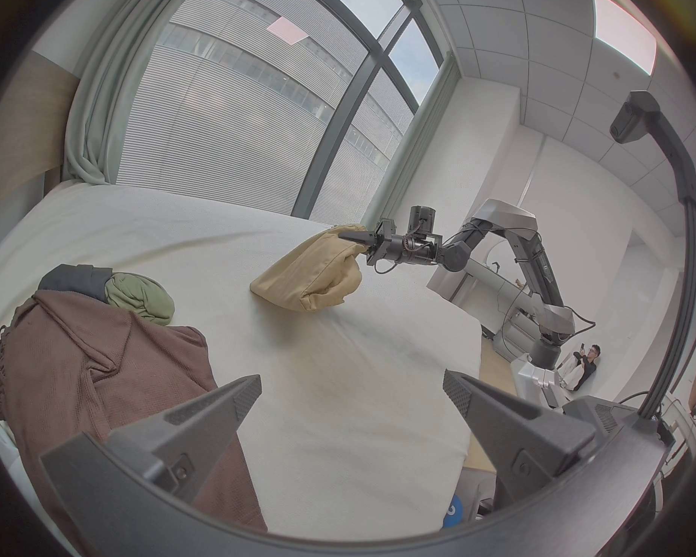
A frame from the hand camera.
### Estimate the camera's range to the spot at pixel (192, 285). No need to be exact.
From the viewpoint of this photo, the spot at pixel (192, 285) is 34 centimeters away.

### Find the depth of the spot at pixel (241, 168). No need to be exact.
The spot at pixel (241, 168) sits 108 centimeters from the camera.

### Is the spot at pixel (264, 378) set back farther from the camera than the spot at pixel (335, 148)? Answer yes or no.
No

### Measure the straight-line distance from the spot at pixel (241, 168) to the spot at pixel (319, 367). No need to be exact.
The distance of the spot at pixel (241, 168) from the spot at pixel (319, 367) is about 133 centimeters.

### farther from camera: the spot at pixel (268, 296) than the spot at pixel (394, 432)? Answer yes or no.
Yes

### Less than 20 centimeters from the camera: is that where the spot at pixel (319, 367) is? Answer yes or no.
No

### What is the direct line distance between the spot at pixel (264, 378) and the spot at pixel (192, 285)? No need to be exact.
The spot at pixel (264, 378) and the spot at pixel (192, 285) sit about 25 centimeters from each other.

### Measure the spot at pixel (394, 432) to the spot at pixel (268, 296), straight line. No need to be exact.
The Euclidean distance from the spot at pixel (394, 432) to the spot at pixel (268, 296) measures 33 centimeters.

